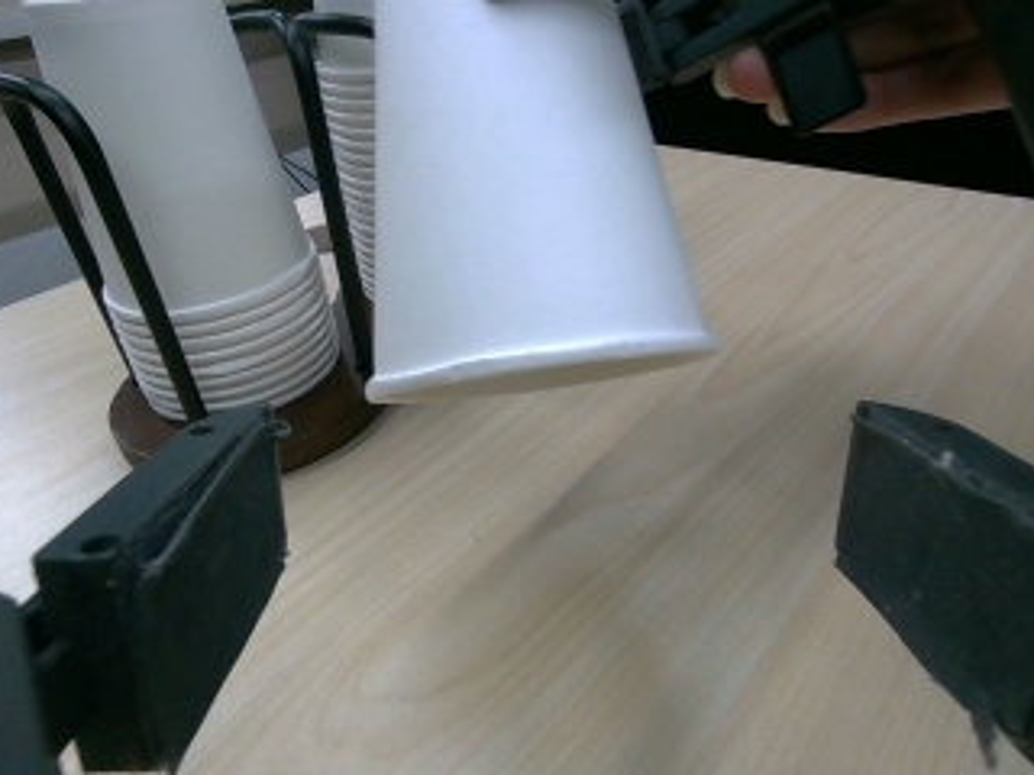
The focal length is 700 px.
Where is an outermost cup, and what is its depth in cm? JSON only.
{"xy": [538, 298], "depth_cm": 12.7}
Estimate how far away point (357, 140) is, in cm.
26.6
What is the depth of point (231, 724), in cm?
16.3
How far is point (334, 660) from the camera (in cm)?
17.6
